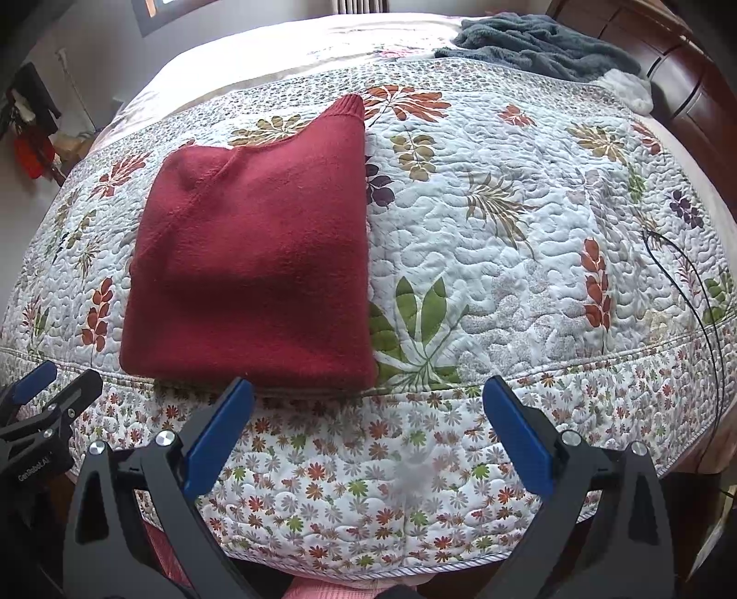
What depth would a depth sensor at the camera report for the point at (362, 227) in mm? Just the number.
182
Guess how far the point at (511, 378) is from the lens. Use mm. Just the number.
176
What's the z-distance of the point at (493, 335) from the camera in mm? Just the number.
189
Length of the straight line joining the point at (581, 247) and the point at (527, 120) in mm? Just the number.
241
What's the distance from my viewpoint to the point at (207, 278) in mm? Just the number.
176
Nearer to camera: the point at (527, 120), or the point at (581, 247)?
point at (581, 247)
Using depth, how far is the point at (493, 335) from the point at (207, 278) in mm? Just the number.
208
